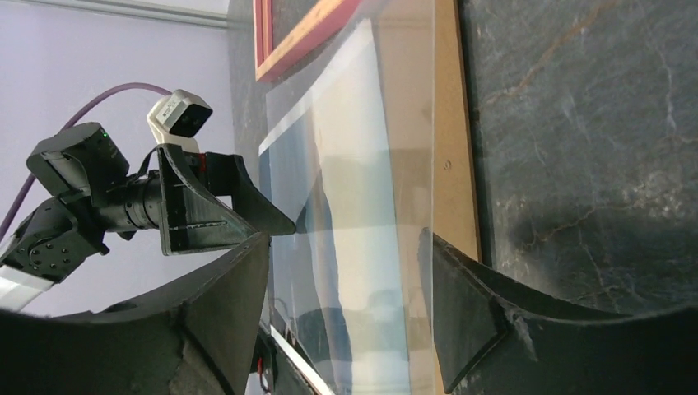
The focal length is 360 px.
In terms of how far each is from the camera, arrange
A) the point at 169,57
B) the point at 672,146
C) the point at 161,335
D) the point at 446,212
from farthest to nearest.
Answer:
the point at 169,57 > the point at 446,212 > the point at 672,146 > the point at 161,335

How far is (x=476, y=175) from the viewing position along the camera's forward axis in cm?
15.4

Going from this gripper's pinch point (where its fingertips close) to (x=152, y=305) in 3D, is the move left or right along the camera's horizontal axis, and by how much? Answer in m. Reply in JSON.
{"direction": "left", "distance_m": 0.038}

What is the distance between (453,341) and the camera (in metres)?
0.099

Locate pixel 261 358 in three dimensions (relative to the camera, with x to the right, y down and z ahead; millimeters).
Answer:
(-146, 273, 605)

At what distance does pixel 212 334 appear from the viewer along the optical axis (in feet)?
0.279

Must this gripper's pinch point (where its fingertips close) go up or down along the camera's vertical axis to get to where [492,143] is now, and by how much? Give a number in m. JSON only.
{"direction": "up", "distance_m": 0.039}

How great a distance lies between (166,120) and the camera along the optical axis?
0.355m

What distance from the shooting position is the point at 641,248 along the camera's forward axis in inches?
3.92

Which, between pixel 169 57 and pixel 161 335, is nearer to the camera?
pixel 161 335

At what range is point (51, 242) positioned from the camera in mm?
349

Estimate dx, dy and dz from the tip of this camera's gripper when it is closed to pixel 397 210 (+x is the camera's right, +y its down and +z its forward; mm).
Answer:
(31, -10, 59)

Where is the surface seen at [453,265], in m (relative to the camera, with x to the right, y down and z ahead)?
(0.031, 0.019, 0.103)

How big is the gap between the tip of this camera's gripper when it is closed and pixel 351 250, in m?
0.122

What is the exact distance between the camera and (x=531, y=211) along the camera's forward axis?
13.1cm

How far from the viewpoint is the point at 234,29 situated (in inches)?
30.64

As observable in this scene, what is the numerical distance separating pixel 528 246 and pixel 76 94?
0.999 meters

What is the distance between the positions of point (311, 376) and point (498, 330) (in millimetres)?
354

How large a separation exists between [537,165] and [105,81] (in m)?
0.988

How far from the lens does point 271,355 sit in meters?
0.560

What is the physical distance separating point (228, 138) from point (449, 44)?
853 mm

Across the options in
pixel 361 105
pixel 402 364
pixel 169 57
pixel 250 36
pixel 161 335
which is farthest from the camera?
pixel 169 57

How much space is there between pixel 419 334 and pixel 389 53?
159 millimetres

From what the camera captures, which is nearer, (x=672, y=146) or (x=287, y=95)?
(x=672, y=146)

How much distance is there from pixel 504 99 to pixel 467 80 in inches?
0.93

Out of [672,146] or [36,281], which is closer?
[672,146]

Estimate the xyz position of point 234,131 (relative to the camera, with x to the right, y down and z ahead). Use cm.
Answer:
(-27.1, -16.2, 85.3)
